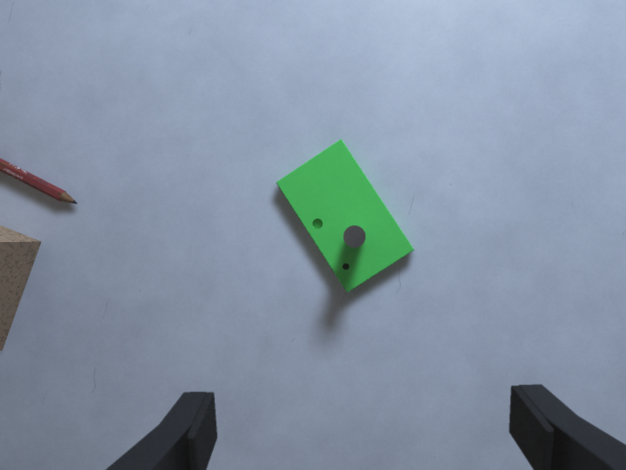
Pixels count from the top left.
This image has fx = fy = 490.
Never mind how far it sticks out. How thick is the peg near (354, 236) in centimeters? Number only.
1.3
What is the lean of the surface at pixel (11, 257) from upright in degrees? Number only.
0
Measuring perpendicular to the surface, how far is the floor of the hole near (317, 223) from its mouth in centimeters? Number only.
0.3
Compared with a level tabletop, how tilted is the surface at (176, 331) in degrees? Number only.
0
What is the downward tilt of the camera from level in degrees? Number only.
85
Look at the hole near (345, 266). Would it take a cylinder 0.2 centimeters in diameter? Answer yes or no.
Yes.
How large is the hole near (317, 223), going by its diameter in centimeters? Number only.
0.7
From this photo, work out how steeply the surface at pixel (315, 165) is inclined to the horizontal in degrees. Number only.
0
